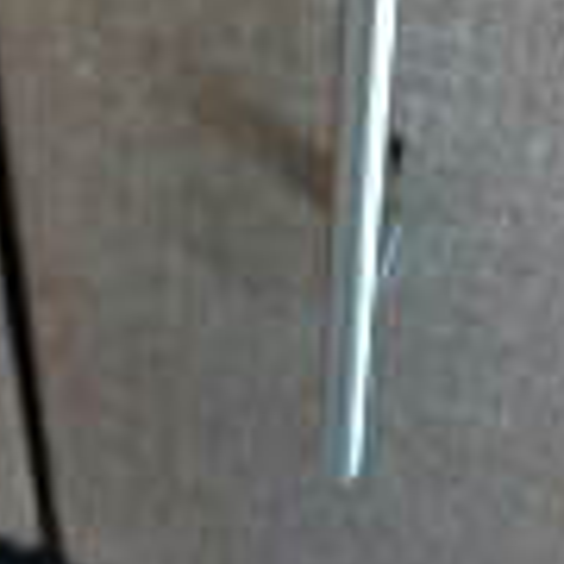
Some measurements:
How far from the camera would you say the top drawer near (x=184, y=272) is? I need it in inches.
Approximately 9.2 inches.
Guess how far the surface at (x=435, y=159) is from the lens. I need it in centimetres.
Looks like 20.3 centimetres.
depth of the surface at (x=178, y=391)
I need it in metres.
I'd say 0.250 metres.
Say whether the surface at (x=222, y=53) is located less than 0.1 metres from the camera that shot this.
no
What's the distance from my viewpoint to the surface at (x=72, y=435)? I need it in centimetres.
26.9 centimetres or so.
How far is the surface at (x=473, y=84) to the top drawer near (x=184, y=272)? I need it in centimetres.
9.3 centimetres or so.
